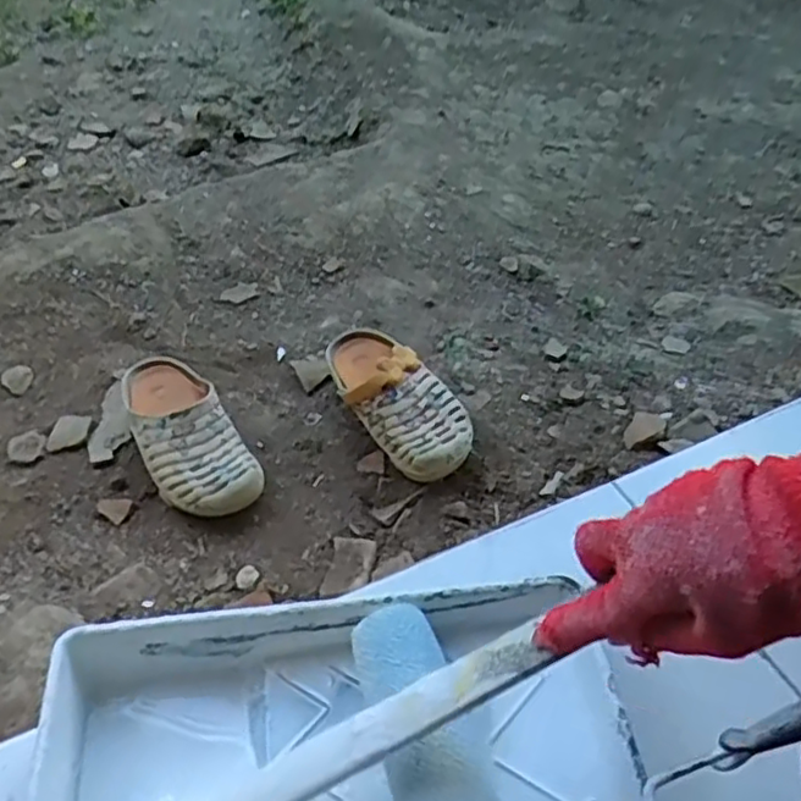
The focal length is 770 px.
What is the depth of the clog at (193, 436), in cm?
82.6
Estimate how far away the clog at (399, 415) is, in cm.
86.2
